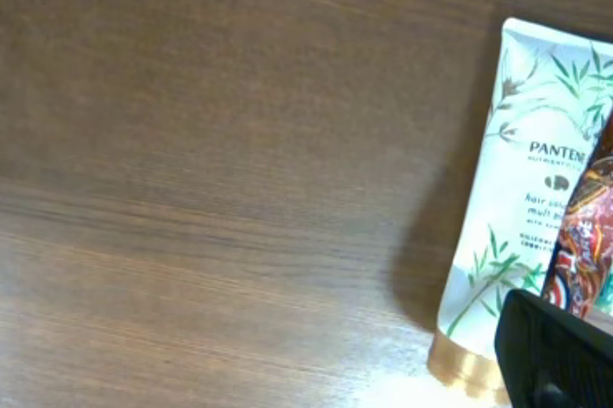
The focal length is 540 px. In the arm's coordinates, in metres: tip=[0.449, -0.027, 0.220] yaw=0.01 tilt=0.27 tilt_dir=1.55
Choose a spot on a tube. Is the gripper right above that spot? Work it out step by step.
Tube: pixel (560, 72)
Spot straight below the gripper: (230, 116)
Error right in the picture ≈ 0.181 m
Error up in the picture ≈ 0.030 m
Picture right, in the arm's axes = (cos(yaw), sin(yaw)) = (cos(0.01), sin(0.01)) = (1.000, 0.010)
Picture up, in the arm's axes = (-sin(yaw), cos(yaw)) = (-0.010, 1.000)
Move = error right × picture right + error up × picture up = 0.181 × (1.000, 0.010) + 0.030 × (-0.010, 1.000) = (0.181, 0.032) m
New position = tip + move = (0.449, -0.027) + (0.181, 0.032) = (0.630, 0.005) m
Distance to move = √(0.181² + 0.032²) = 0.184 m
Lined up (within 0.02 m)? 0.184 ≥ 0.02, so no
